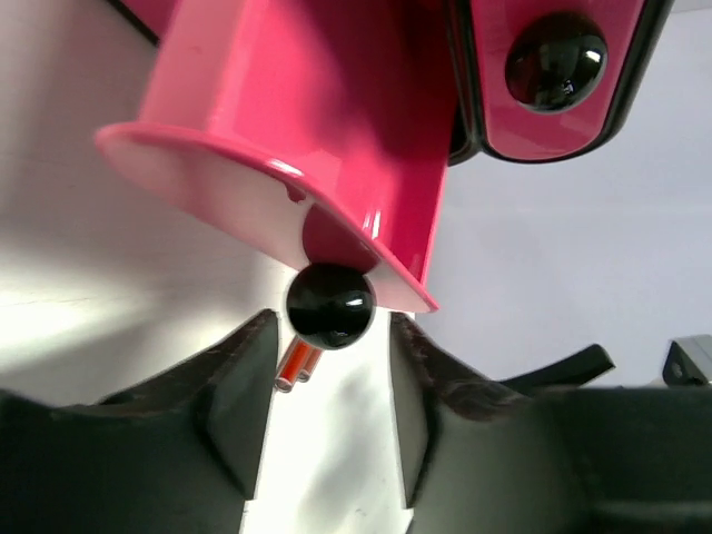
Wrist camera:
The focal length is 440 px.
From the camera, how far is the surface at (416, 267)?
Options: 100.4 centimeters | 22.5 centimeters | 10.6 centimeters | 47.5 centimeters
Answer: 22.5 centimeters
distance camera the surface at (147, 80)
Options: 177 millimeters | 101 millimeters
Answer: 177 millimeters
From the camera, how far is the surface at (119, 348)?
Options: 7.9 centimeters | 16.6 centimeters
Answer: 16.6 centimeters
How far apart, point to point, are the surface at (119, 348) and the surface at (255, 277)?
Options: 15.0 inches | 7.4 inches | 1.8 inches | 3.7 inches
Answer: 3.7 inches
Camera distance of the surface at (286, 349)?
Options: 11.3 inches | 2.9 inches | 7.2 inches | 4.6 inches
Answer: 11.3 inches
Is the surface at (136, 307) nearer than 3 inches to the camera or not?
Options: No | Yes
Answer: No
